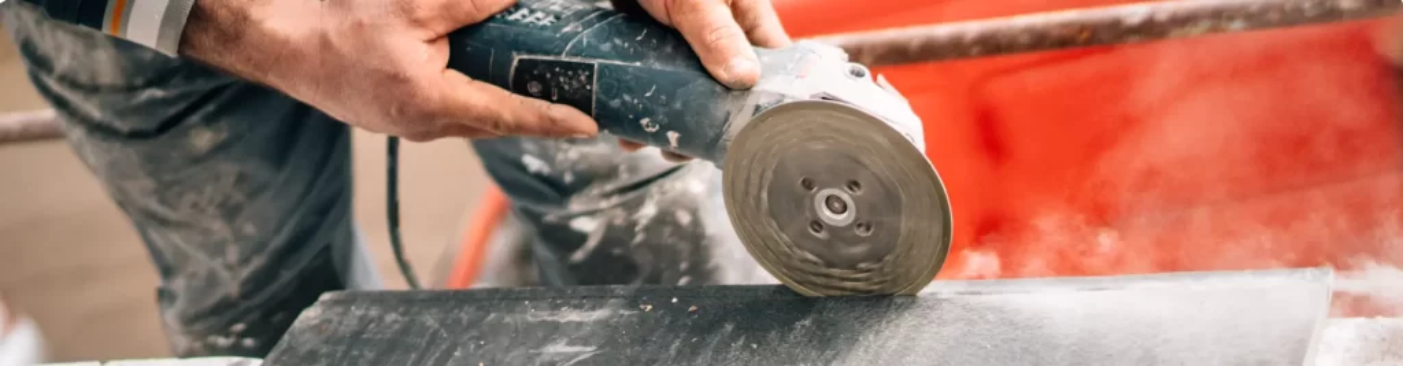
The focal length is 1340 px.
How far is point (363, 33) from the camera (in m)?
0.745
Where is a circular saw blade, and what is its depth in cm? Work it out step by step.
Pixel: (835, 202)
Endpoints: (732, 145), (944, 258)
Span in the image = sqrt((944 - 732)^2 + (258 - 145)^2) = 240 px
Physical span ≈ 12.3 cm
Depth = focal length * physical span / span in the image = 1340 * 12.3 / 240 = 68.7 cm
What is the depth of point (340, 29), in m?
0.747
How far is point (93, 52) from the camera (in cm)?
92.1
